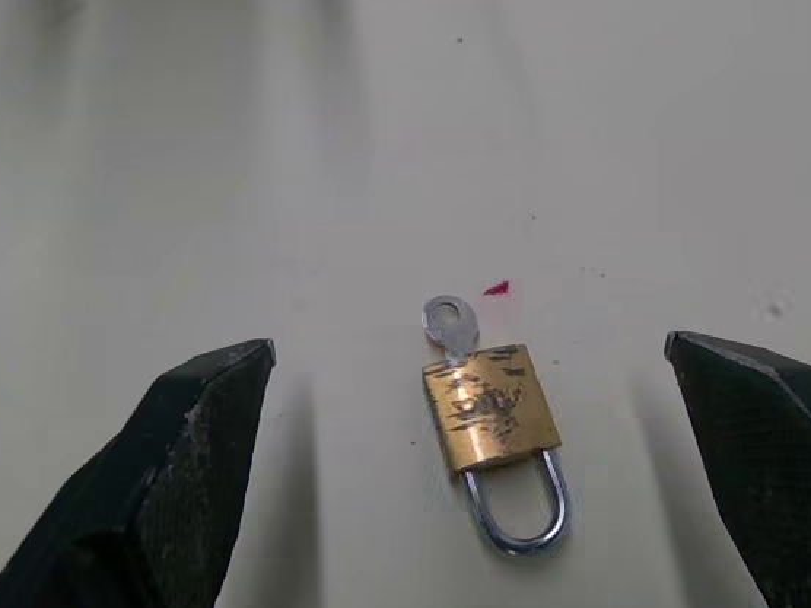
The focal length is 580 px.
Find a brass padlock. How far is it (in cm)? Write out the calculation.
Pixel: (490, 411)
Endpoints: (449, 296), (539, 552)
Apparent span = √((539 − 449)² + (552 − 296)²) = 271 px
Real span ≈ 5.6 cm
Depth = focal length × real span ÷ apparent span = 580 × 5.6 ÷ 271 = 12.0 cm
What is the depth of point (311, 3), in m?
0.175
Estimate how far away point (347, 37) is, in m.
0.170
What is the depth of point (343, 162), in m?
0.150
